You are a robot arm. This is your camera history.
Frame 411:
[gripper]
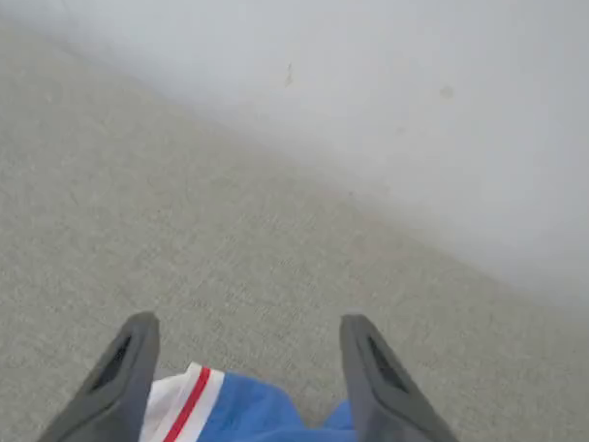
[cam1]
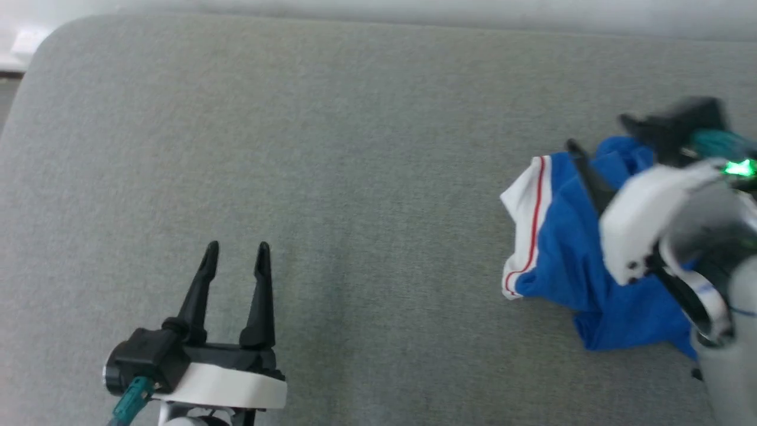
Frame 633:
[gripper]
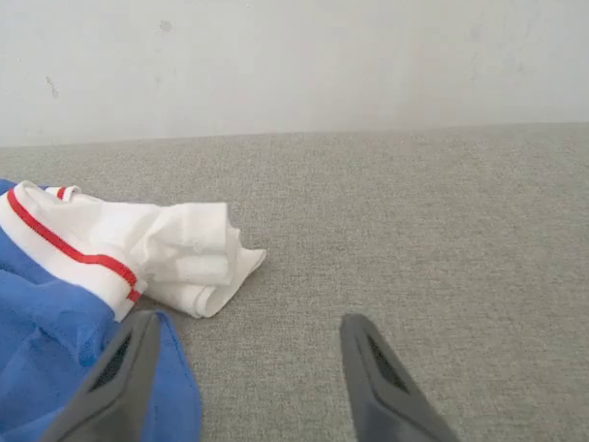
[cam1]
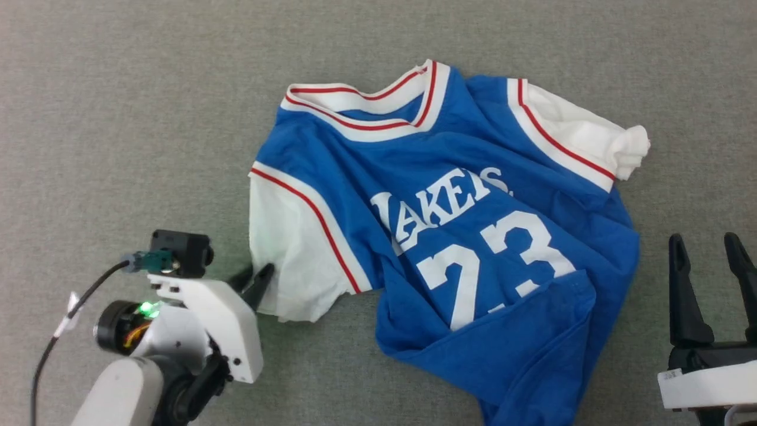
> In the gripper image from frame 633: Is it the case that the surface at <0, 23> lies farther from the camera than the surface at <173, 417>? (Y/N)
Y
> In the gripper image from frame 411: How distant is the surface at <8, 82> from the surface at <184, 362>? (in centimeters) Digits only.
24.9
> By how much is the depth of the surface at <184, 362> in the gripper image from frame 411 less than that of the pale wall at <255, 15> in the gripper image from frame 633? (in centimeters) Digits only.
19.0
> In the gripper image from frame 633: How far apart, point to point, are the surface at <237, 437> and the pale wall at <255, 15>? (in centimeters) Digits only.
36.3
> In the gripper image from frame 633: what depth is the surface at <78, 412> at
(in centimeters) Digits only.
7.4
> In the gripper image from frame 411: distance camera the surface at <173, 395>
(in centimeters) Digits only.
20.0
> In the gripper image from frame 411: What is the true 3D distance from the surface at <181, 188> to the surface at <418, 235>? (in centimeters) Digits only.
24.8
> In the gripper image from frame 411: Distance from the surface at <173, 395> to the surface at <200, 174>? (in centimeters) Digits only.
16.6
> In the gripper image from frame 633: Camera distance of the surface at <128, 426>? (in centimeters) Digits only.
7.9
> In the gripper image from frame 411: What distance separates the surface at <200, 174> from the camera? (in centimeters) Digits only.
32.5
